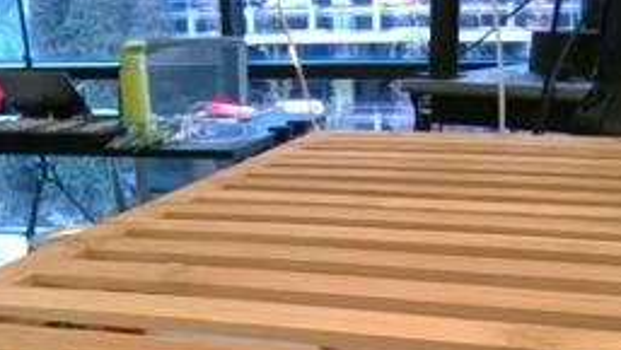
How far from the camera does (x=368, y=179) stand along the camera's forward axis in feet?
1.17

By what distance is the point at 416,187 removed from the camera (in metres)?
0.34

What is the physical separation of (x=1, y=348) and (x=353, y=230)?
0.414 feet

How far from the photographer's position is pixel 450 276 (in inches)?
8.54

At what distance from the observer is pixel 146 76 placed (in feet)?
8.11

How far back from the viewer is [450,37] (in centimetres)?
128.8

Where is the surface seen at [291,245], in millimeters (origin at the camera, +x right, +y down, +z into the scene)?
(-6, 23, 256)

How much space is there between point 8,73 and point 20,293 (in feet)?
8.66

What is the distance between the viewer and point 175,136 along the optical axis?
2217mm

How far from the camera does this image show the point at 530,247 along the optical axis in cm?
24.4

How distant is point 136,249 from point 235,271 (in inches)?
1.74

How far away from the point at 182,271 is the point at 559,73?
0.99 metres

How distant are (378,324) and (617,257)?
8.8 cm

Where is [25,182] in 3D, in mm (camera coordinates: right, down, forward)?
(-1276, 45, 3664)

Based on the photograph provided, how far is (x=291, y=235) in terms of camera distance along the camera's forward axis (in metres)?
0.27

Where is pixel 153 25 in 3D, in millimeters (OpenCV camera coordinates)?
(-689, -653, 3680)

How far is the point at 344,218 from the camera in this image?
287 mm
